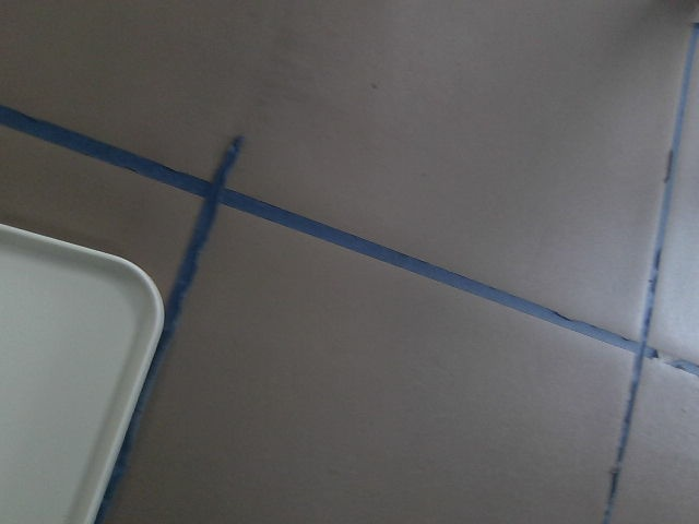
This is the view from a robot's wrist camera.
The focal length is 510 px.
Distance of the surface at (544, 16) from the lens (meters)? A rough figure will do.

Approximately 0.42 m.

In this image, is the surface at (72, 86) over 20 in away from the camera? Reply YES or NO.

NO.

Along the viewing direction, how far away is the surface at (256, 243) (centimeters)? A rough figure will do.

Approximately 31 cm.

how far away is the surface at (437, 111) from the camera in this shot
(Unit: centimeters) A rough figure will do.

Approximately 37 cm.

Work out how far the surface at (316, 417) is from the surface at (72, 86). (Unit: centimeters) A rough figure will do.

Approximately 24 cm.

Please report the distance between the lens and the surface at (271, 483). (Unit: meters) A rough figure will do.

Approximately 0.31 m.

